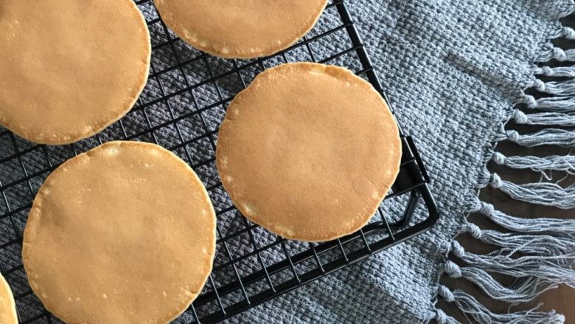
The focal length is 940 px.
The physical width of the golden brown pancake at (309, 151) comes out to 0.103 metres.
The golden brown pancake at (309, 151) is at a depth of 0.530 metres.
